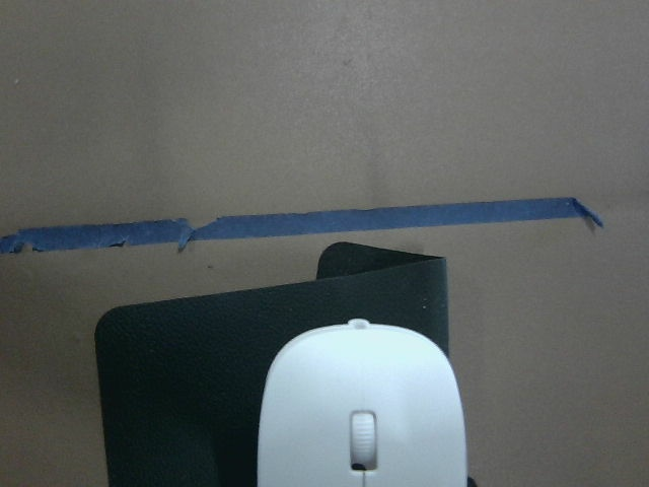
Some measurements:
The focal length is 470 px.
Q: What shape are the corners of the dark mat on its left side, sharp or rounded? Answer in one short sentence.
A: The visible left corner of the mat is rounded.
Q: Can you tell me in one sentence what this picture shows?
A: A white computer mouse sits over a dark, partly folded mat on a brownish surface, with a torn strip of blue tape beyond it.
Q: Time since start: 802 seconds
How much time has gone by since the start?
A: 802 seconds
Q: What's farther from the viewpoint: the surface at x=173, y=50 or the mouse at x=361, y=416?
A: the surface at x=173, y=50
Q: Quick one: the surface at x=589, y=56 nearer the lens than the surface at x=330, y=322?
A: no
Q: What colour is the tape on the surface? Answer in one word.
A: Blue
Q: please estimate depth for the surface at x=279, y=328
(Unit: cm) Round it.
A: roughly 19 centimetres
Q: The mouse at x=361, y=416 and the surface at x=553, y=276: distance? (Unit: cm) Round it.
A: roughly 14 centimetres
